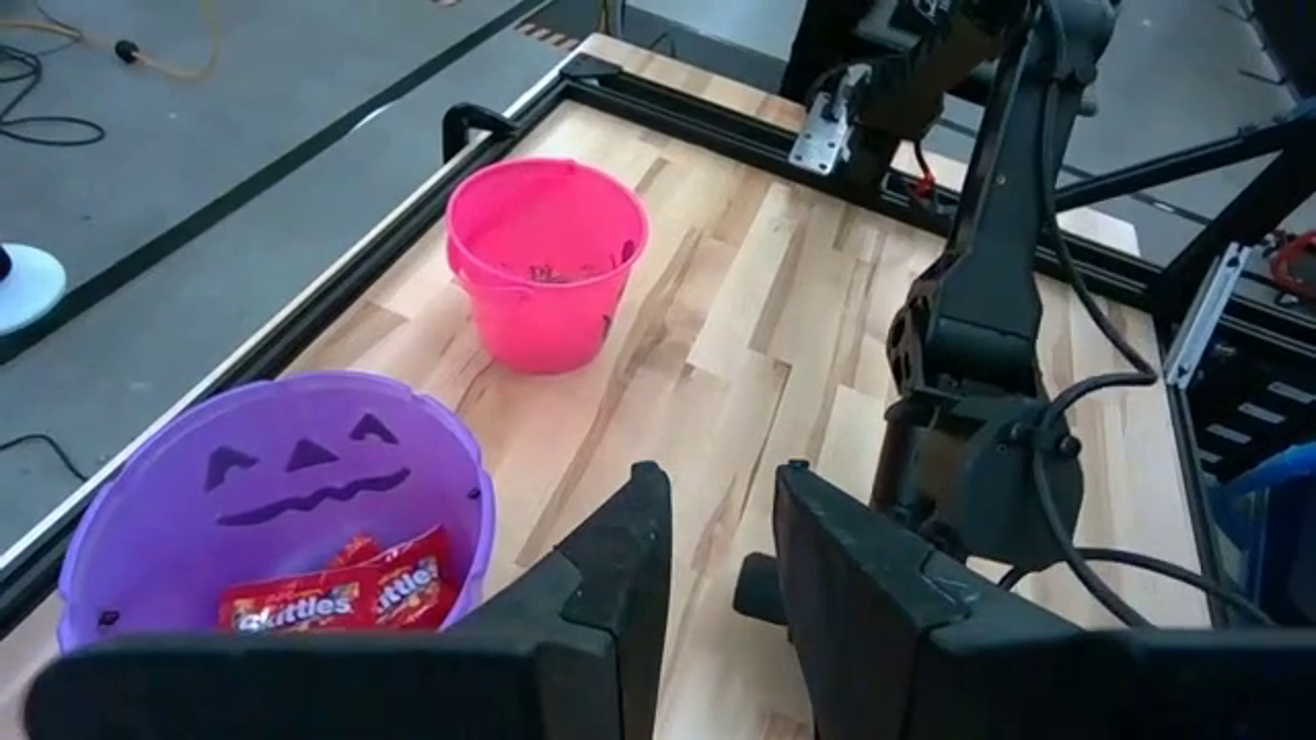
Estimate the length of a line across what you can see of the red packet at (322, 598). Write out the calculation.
Real size ≈ 8.3 cm
Opposite edges: (222, 603), (378, 596)
Apparent size = √((378 − 222)² + (603 − 596)²) = 156 px
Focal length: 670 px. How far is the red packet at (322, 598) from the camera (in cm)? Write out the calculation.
Depth = focal length × real size / apparent size = 670 × 8.3 / 156 = 35.6 cm
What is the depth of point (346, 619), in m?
0.371
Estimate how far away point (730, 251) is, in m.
0.678
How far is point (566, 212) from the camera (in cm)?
55.9
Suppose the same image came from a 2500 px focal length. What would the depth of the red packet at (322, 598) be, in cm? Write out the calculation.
Depth = focal length × real size / apparent size = 2500 × 8.3 / 156 = 133.0 cm
